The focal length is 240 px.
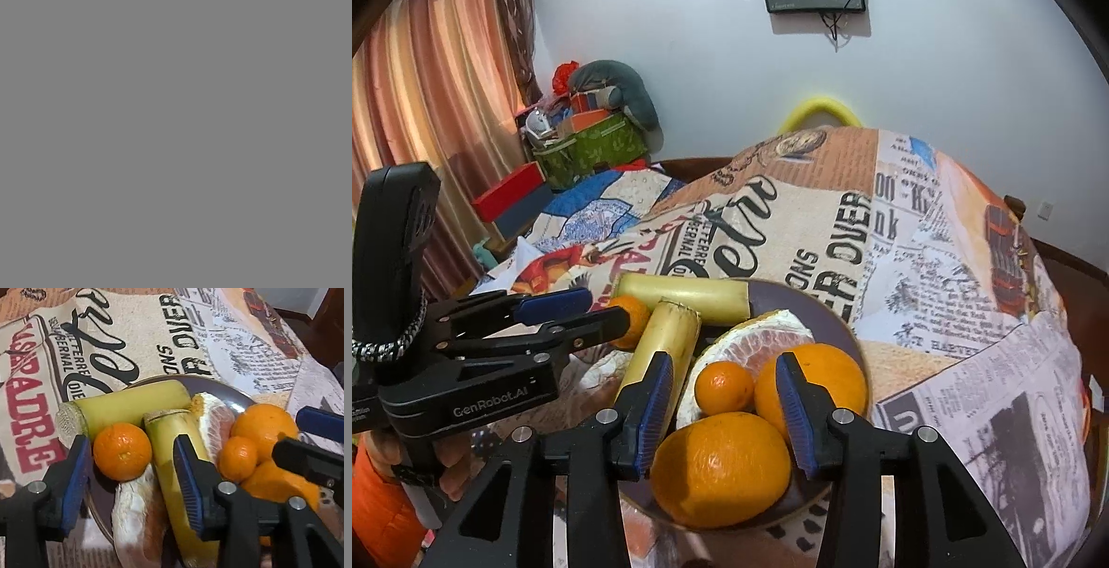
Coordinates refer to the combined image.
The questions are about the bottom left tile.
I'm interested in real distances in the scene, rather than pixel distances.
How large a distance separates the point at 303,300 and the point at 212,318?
2.051 m

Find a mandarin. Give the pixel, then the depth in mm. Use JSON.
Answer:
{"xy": [122, 451], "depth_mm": 143}

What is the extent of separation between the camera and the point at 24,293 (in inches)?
13.27

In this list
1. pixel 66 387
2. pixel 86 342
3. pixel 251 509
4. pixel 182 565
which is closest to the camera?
pixel 251 509

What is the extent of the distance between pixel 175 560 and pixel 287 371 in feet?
1.034

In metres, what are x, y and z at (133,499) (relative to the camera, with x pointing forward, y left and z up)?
(0.147, 0.022, -0.046)

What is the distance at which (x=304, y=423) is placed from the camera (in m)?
0.157

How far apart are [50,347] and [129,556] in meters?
0.217

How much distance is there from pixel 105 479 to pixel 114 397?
61mm

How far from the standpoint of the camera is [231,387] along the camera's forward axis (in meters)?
0.255

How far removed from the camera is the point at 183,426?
0.158m

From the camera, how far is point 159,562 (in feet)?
0.452

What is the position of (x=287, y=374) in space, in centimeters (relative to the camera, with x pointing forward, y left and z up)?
(33.9, -18.1, 7.3)

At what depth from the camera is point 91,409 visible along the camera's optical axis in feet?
0.513

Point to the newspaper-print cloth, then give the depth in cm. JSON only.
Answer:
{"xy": [153, 315], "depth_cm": 33.4}

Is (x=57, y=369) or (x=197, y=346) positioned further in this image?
(x=197, y=346)

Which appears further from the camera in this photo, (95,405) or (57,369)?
(57,369)

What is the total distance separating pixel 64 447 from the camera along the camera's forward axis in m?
0.181

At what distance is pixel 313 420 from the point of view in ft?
0.497
